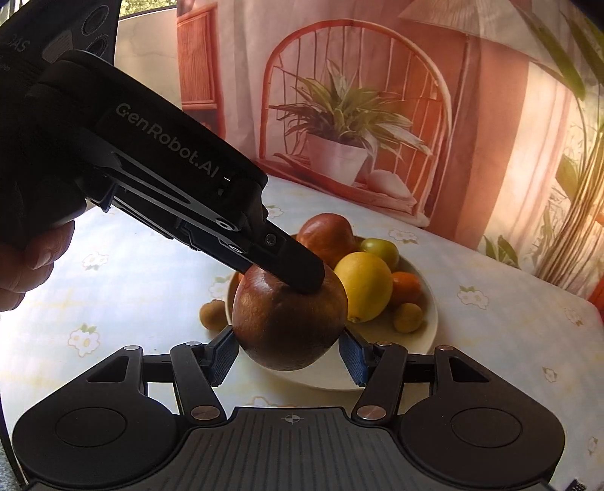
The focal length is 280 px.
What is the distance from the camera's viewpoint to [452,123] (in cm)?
36.3

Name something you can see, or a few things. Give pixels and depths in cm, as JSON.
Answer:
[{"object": "small brown fruit", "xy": [213, 314], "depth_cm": 23.3}, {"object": "bowl", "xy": [430, 325], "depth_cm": 22.3}, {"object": "apple", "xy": [287, 332], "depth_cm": 11.0}]

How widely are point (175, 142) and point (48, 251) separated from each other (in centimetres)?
7.9

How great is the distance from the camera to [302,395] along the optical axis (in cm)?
19.9

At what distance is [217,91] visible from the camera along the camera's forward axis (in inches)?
23.77

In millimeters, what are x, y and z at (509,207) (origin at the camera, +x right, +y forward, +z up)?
(386, 375, 100)

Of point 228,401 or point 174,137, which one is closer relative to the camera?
point 174,137

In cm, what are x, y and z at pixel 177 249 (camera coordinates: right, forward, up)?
(-14.2, 33.9, 1.9)

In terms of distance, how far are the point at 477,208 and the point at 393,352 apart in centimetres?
46.8

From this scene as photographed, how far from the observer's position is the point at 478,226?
1.429ft

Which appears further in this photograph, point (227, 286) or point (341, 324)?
point (227, 286)

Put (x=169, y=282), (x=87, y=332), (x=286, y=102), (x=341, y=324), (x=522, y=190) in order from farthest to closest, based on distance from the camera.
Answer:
(x=286, y=102) > (x=522, y=190) > (x=169, y=282) > (x=87, y=332) > (x=341, y=324)

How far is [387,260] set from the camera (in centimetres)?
26.5

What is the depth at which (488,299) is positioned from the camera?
10.90 inches

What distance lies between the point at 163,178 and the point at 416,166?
0.48 m

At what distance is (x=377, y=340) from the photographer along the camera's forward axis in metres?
0.23

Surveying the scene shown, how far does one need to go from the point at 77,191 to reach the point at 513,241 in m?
0.59

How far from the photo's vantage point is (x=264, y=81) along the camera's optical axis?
0.52m
